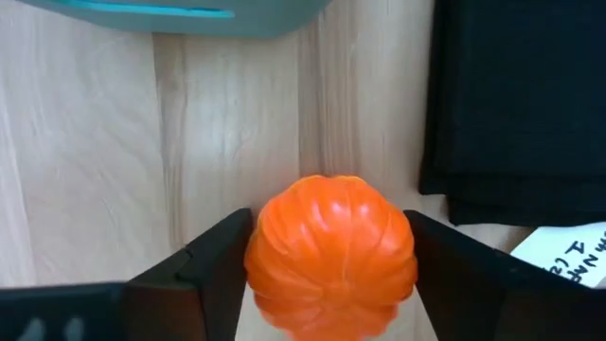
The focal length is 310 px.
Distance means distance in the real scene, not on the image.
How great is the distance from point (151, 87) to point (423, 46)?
0.292 ft

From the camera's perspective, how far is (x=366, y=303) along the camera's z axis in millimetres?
81

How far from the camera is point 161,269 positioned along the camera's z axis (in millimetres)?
65

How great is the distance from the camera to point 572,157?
0.10m

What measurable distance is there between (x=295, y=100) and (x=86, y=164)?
2.73 inches

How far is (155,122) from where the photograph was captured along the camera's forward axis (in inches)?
3.80

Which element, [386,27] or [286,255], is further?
[386,27]

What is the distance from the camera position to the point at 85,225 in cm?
9.8

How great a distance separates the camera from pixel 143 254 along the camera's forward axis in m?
0.10

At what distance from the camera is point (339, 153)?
4.07 inches

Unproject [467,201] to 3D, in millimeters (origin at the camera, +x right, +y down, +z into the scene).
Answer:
(55, 9, 104)

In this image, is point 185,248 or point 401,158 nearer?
point 185,248

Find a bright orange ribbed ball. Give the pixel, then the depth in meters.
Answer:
(330, 251), 0.079 meters

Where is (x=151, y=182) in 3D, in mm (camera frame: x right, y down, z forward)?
(-50, 3, 99)

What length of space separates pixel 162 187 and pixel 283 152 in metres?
0.04

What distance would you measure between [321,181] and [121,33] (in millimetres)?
75

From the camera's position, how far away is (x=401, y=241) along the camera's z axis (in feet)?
0.27
